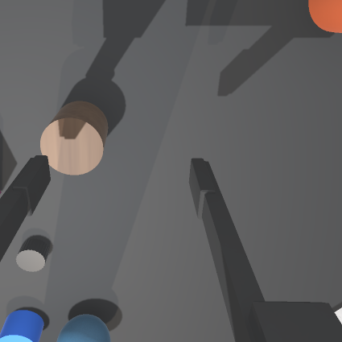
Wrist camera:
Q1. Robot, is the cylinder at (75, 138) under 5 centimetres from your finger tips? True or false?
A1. true

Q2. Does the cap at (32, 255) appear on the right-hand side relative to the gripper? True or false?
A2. false

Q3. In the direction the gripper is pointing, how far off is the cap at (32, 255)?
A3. 1.6 inches

